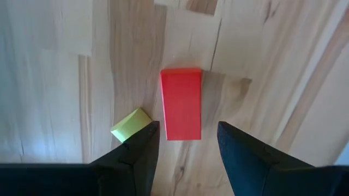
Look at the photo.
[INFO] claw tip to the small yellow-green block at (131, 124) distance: 6.4 centimetres
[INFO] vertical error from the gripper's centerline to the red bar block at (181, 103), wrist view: up 0.5 centimetres
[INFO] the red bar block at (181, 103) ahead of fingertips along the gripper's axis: 3.2 centimetres
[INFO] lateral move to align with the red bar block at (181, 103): left 0.6 centimetres
